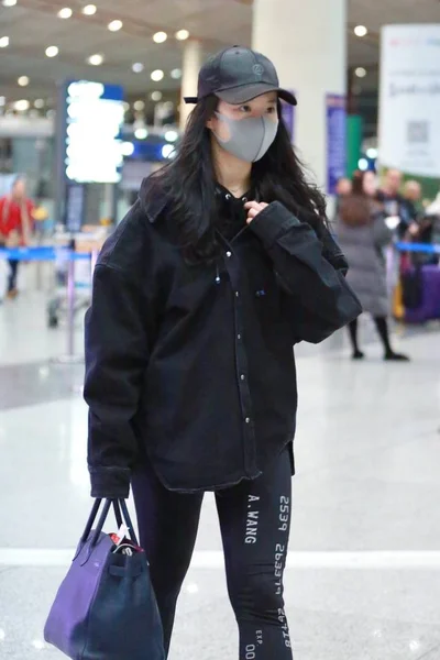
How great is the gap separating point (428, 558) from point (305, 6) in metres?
11.9

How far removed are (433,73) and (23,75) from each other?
237 inches

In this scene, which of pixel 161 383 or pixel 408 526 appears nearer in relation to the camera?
pixel 161 383

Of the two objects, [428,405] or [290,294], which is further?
[428,405]

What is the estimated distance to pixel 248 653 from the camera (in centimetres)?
264

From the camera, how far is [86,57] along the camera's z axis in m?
17.8

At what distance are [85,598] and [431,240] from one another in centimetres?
1330

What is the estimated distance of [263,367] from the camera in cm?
265

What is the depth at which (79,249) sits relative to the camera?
11.3 meters

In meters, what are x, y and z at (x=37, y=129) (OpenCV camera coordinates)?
(-3.74, -4.13, 25.64)

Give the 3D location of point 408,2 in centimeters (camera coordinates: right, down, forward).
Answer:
(304, -528, 2012)

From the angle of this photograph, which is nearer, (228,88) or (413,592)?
(228,88)

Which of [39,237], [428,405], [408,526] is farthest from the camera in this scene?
[39,237]

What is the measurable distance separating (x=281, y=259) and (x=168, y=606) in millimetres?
846

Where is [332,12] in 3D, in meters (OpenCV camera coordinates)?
(1.44, -4.05, 15.91)

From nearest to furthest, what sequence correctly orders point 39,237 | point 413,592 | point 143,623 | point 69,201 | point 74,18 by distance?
point 143,623 → point 413,592 → point 69,201 → point 74,18 → point 39,237

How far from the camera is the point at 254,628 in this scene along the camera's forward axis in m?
2.63

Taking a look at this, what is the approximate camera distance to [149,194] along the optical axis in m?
2.63

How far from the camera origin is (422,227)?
15109 mm

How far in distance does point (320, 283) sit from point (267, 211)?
0.19m

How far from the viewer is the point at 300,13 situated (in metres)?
15.7

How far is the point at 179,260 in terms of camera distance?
2.60 meters

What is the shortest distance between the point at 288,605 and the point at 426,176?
36.6 ft
